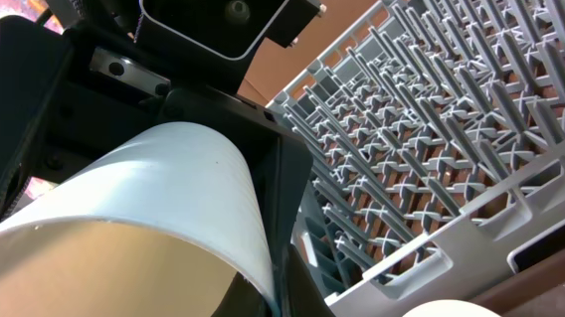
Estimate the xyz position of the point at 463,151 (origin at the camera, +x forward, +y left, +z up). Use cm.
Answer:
(37.9, -20.7, 0.8)

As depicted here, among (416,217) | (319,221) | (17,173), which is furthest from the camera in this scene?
(319,221)

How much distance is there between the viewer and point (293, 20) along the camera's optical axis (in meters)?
0.124

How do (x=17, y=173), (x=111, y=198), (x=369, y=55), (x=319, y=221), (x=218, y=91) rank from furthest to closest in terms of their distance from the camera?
(x=369, y=55), (x=319, y=221), (x=218, y=91), (x=17, y=173), (x=111, y=198)

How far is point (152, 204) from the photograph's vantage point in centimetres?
6.8

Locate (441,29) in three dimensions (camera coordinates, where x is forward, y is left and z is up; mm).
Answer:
(510, -247, 202)

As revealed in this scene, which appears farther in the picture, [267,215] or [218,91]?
[218,91]

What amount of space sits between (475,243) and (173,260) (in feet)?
0.819

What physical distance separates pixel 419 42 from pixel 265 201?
543mm

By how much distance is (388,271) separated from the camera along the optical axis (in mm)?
280

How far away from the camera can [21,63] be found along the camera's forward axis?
0.094 metres

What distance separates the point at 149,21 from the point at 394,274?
0.915 ft

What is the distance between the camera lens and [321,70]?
66.1cm

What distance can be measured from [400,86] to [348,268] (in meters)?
0.272

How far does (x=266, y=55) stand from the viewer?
837 millimetres

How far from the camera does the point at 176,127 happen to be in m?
0.123

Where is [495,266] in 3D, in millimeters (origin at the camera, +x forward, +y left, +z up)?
(281, -180, -92)

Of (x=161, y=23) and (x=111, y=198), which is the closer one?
(x=111, y=198)

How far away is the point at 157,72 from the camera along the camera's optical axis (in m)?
0.136

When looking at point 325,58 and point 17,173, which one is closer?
point 17,173

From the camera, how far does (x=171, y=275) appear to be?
11.7cm

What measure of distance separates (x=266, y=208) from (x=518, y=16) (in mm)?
441
